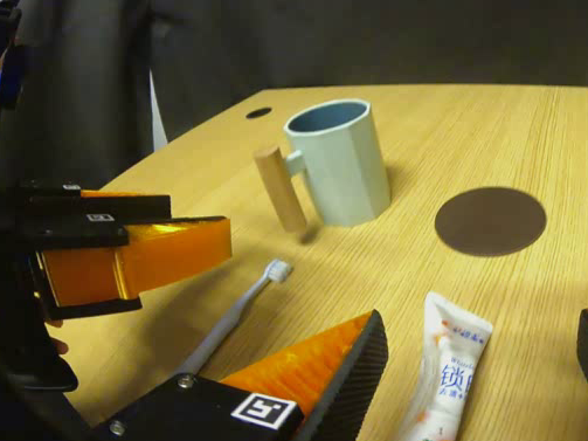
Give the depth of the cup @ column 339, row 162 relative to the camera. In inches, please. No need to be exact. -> 11 inches
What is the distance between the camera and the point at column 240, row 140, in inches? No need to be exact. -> 25 inches
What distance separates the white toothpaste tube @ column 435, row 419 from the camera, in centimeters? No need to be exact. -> 15 centimeters
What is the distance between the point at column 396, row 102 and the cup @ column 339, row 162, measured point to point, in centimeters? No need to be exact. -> 32 centimeters
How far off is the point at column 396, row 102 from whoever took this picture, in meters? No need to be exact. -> 0.54 meters
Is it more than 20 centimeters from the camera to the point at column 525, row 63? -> Yes
